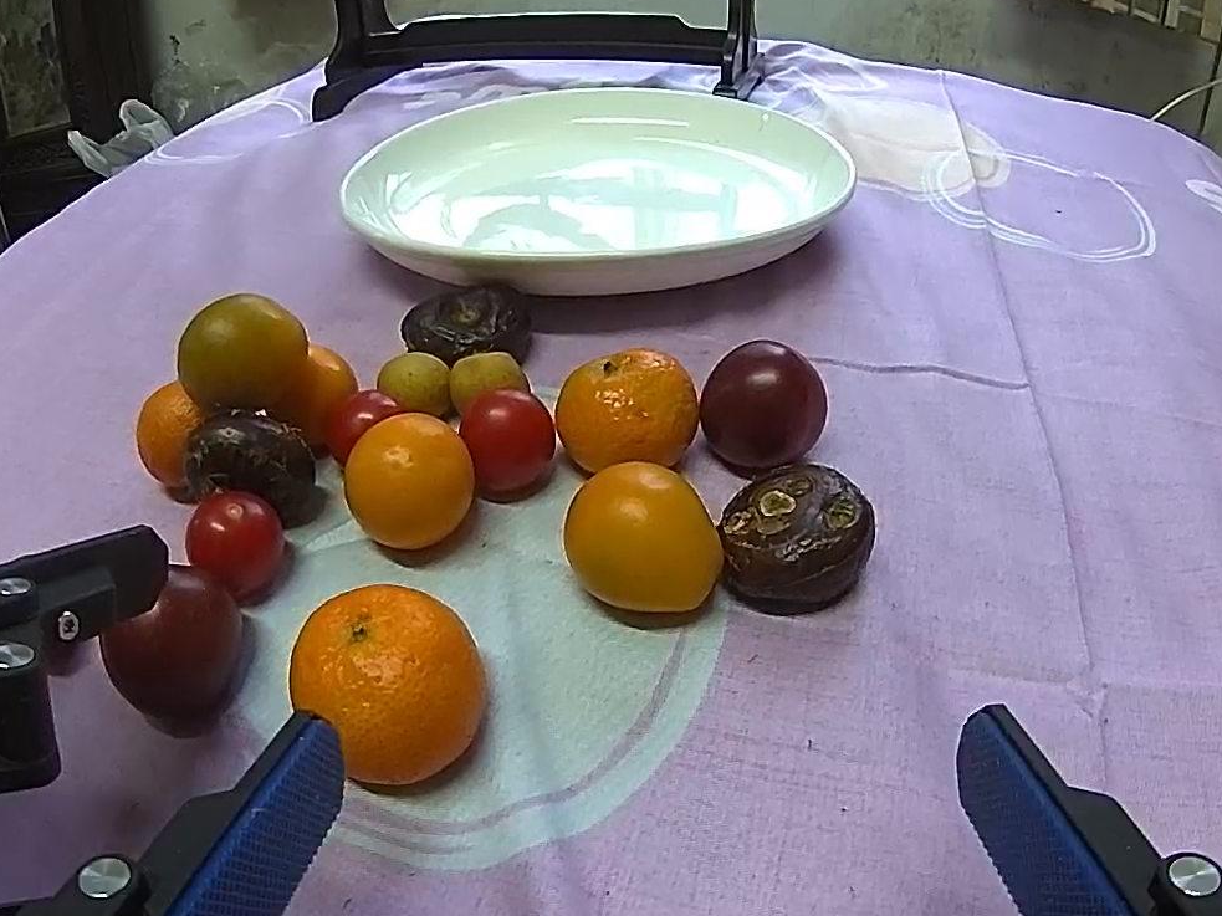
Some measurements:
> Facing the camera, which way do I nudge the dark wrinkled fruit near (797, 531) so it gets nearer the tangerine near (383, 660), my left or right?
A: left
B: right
B
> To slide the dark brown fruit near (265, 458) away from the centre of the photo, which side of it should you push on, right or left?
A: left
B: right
B
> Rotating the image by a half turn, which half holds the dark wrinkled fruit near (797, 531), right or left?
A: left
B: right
A
